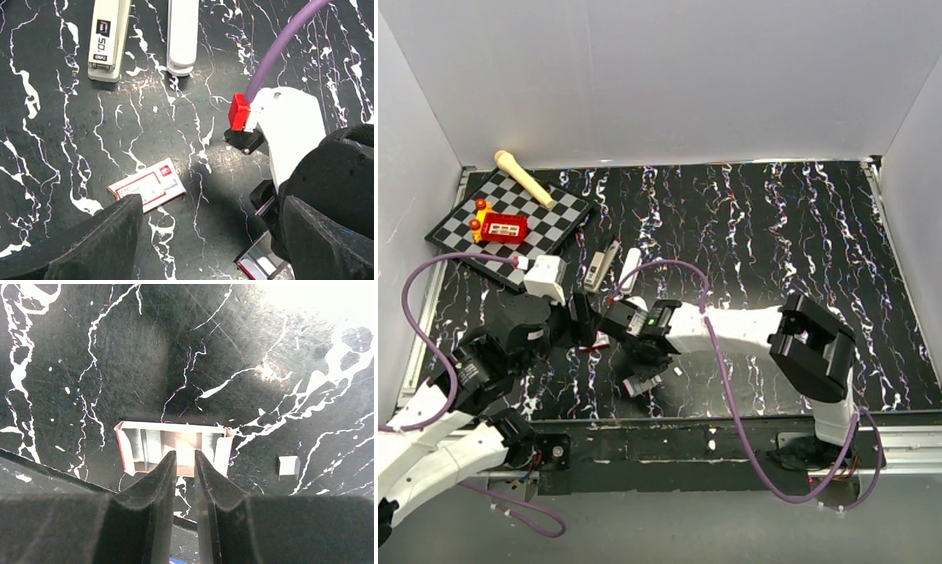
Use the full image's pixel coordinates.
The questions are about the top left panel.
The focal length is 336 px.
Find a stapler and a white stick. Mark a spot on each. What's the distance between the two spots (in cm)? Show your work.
Stapler: at (108, 28), depth ~ 32.7 cm
White stick: at (182, 20), depth ~ 34.4 cm
Offset across the image ~ 7.3 cm
Depth offset = 34.4 - 32.7 = 1.7 cm
Distance = sqrt(offset across the image**2 + depth offset**2) = sqrt(7.3**2 + 1.7**2) = 7.5 cm
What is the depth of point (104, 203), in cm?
33.1
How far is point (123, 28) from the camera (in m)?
0.366
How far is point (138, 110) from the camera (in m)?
0.359
